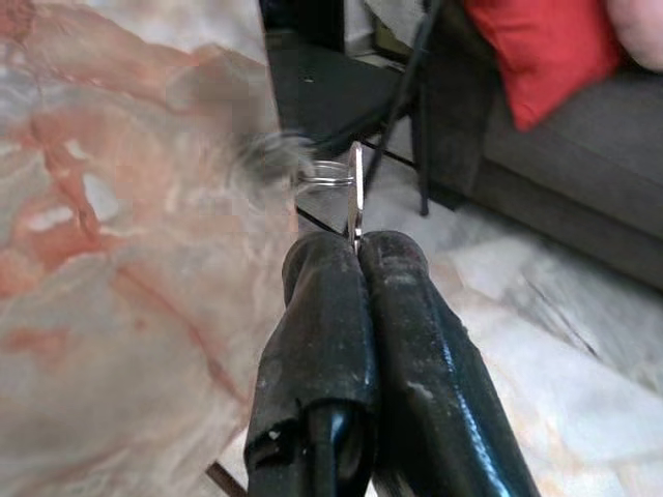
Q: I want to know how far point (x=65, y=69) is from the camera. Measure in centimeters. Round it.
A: 22
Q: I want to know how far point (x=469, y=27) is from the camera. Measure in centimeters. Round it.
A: 77
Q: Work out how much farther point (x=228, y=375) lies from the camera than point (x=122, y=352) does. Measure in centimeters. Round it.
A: 13
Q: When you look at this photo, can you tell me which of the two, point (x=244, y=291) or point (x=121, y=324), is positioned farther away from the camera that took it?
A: point (x=244, y=291)
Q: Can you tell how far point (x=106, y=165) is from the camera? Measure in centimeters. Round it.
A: 26
